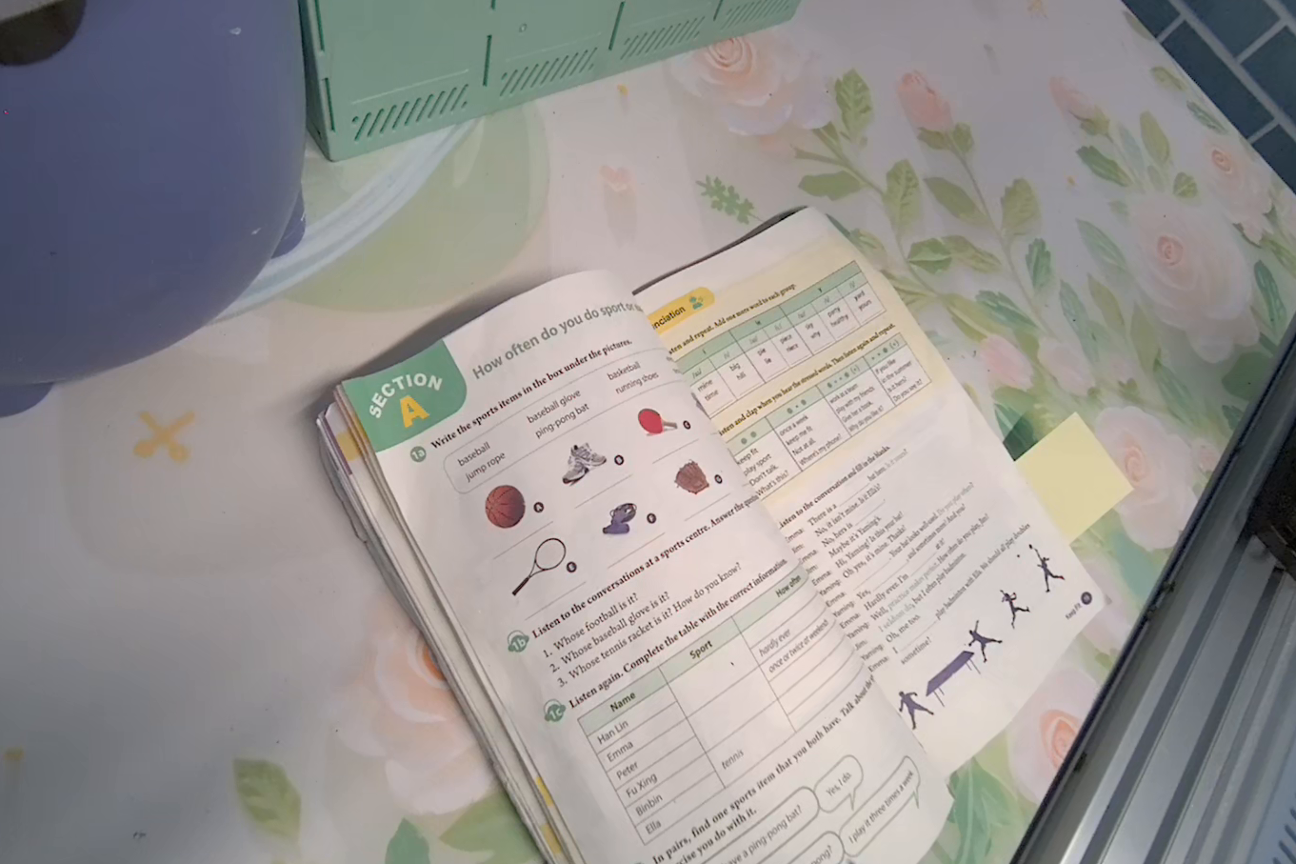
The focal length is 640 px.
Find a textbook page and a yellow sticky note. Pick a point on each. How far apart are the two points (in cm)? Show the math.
Textbook page: pixel (957, 589), depth ≈ 31.5 cm
Yellow sticky note: pixel (1078, 482), depth ≈ 35.7 cm
Gap in the image plane ≈ 10.3 cm
Depth gap = 35.7 - 31.5 = 4.2 cm
Total distance = √(gap in the image plane² + depth gap²) = √(10.3² + 4.2²) = 11.1 cm
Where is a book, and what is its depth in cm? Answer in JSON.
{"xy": [742, 585], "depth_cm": 26.5}
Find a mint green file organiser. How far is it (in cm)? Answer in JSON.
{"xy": [462, 10], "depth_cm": 26.3}
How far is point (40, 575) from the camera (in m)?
0.213
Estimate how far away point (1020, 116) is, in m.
0.441
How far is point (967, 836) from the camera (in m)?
0.286
